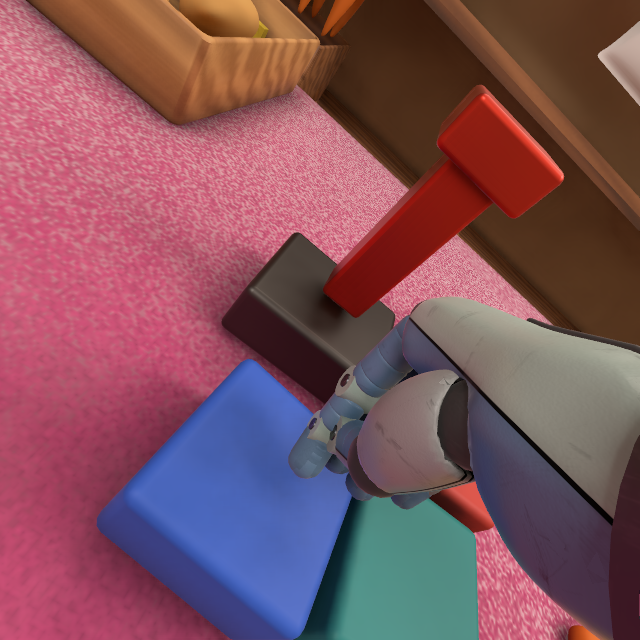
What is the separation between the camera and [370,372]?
127 millimetres

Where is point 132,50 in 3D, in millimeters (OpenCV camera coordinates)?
(-175, -252, 346)

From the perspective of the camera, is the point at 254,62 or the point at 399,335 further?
the point at 254,62

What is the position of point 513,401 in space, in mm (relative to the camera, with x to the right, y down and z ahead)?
(32, 13, 60)

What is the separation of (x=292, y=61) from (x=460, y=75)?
49.17 inches

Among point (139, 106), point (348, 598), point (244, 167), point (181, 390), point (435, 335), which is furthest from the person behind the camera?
point (244, 167)

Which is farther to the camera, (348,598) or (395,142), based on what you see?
(395,142)

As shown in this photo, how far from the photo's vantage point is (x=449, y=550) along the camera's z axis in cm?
20.6

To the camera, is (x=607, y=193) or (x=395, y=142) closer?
(x=607, y=193)

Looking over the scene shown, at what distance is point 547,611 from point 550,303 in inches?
73.52

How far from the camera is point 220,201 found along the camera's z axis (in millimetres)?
358

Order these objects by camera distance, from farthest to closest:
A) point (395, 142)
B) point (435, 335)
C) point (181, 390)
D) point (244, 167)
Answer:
point (395, 142), point (244, 167), point (181, 390), point (435, 335)

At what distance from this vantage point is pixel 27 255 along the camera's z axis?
22.0 centimetres

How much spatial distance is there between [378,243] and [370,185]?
0.431 metres

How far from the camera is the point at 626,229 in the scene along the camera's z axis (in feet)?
5.248

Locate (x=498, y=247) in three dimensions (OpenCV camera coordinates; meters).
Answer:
(0.869, -0.353, 1.801)

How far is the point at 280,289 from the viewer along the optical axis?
0.852ft

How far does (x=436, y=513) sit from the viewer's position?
0.216m

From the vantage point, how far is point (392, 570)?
17.8cm

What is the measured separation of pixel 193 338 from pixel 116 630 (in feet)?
0.507

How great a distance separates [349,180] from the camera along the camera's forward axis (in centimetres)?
58.0

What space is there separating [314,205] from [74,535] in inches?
15.71
